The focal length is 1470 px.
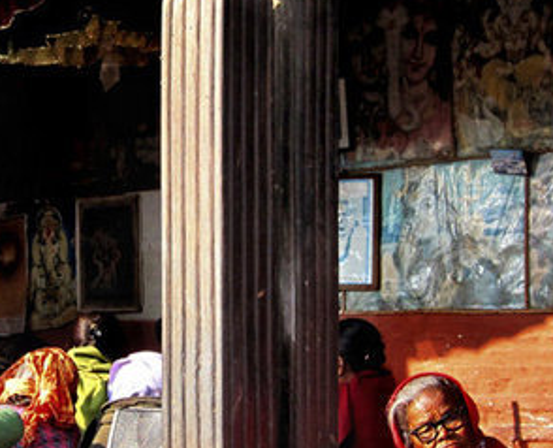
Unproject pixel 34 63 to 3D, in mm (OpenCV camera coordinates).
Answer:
(-1617, -1076, 9839)

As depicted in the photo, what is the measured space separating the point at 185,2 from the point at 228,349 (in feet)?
4.46

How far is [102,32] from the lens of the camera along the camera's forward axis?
31.0 ft

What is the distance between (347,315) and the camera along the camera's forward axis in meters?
8.54

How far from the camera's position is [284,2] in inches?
237

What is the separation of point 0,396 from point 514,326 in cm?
275

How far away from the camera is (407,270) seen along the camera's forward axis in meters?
8.38

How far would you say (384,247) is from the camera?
847 centimetres

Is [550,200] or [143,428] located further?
[550,200]

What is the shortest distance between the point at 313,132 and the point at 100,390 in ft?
7.38

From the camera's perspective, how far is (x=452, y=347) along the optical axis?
8.18 meters

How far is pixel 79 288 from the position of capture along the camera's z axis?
10009mm

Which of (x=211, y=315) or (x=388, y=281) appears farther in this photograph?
(x=388, y=281)

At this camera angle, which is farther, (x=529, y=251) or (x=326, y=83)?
(x=529, y=251)

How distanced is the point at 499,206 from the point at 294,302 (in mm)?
2498

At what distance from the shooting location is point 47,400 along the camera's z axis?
732cm

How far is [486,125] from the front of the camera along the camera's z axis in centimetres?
815

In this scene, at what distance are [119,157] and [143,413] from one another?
385 cm

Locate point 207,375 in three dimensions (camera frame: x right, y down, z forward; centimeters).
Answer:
(-26, 58, 563)

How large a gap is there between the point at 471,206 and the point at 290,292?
2508 mm

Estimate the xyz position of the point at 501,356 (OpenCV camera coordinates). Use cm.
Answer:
(121, 72, 798)
